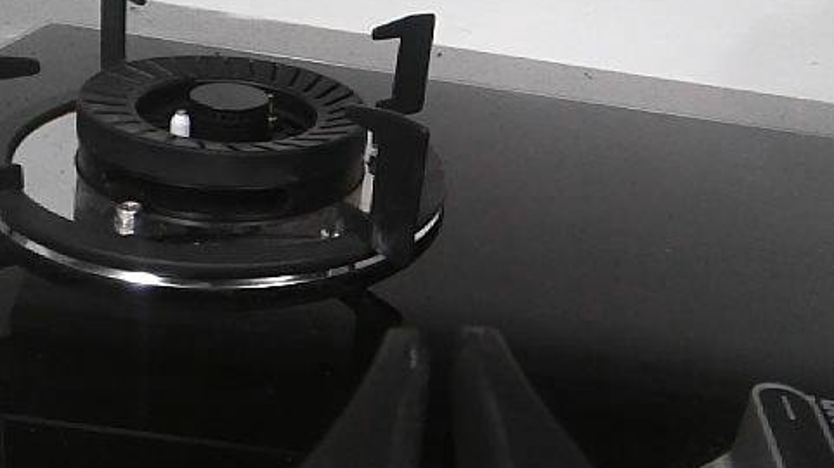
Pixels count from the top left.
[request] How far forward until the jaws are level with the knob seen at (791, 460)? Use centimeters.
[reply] I'd say 4.8 cm.
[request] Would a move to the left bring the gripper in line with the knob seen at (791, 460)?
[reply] No.
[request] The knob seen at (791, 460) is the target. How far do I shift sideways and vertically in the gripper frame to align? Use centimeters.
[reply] Move the gripper 7.4 cm right and 5.3 cm down.
